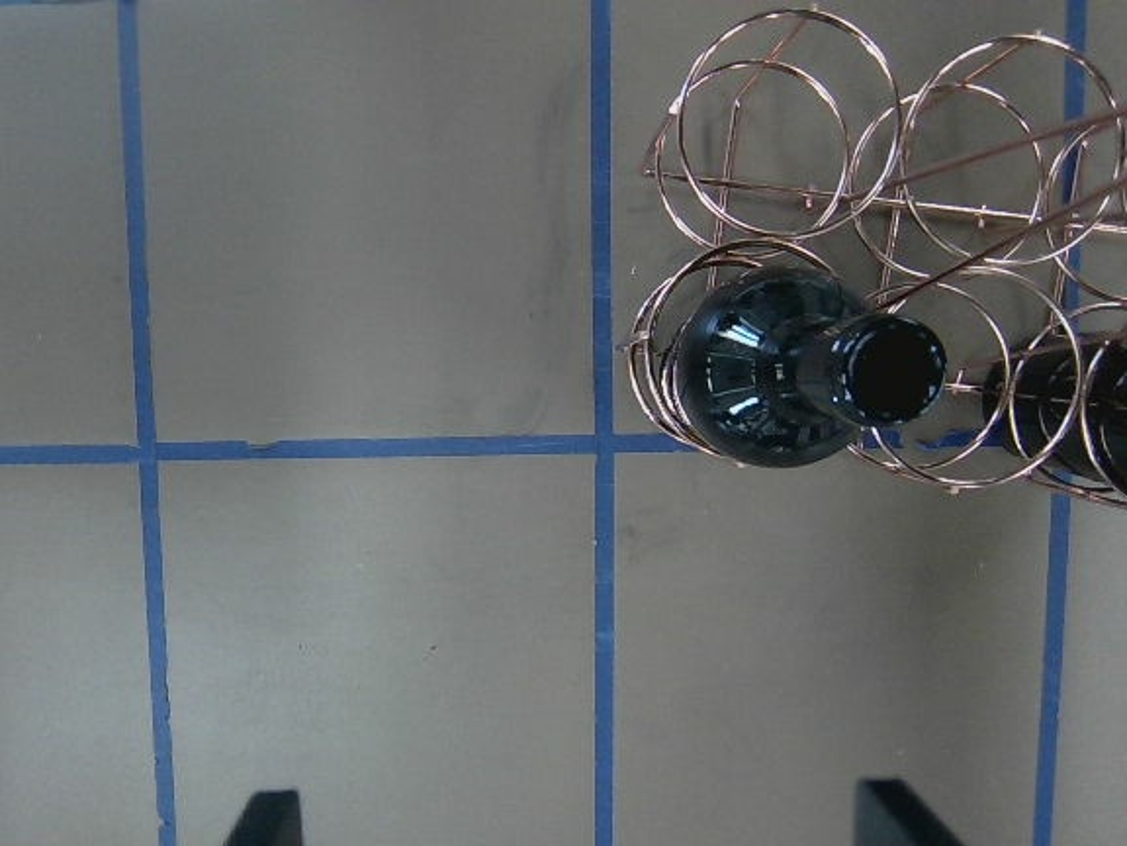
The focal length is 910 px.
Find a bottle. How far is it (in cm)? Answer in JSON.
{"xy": [785, 363], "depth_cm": 27.7}
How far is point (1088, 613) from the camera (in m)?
0.481
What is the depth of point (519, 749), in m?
0.499
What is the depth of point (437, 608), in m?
0.493
